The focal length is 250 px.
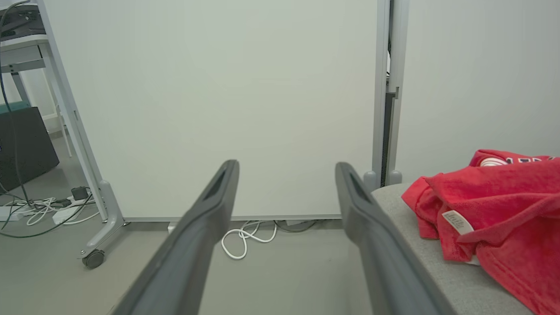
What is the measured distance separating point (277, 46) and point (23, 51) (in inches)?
41.25

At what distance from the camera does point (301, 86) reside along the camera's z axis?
0.709m

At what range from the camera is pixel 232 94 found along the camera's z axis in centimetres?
74.3

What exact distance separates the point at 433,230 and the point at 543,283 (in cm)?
12.0

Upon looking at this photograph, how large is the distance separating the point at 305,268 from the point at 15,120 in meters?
2.134

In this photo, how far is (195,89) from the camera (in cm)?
75.1

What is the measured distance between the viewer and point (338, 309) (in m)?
0.621

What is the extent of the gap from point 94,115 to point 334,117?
0.796 metres

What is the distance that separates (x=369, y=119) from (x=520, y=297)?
56.2 cm

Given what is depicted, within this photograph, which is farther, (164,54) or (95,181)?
(95,181)

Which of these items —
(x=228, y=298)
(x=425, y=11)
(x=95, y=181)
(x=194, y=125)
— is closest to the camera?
(x=425, y=11)

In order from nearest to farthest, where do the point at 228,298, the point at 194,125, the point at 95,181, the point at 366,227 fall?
the point at 366,227 → the point at 228,298 → the point at 194,125 → the point at 95,181

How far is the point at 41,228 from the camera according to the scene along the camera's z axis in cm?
110.1

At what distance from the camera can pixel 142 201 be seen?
0.942m

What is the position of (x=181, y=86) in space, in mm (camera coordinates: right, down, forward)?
(-300, -218, 753)

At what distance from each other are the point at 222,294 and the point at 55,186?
1.605 m

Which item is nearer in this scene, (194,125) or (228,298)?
(228,298)

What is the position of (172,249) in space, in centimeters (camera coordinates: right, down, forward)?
(-2.9, 2.5, 6.7)

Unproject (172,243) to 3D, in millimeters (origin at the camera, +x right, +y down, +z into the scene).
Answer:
(-31, 24, 70)

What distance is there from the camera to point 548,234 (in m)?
0.210

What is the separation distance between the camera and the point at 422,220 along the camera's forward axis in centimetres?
32.8

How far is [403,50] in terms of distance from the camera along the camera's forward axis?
0.636 meters

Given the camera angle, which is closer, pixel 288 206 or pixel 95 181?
pixel 288 206
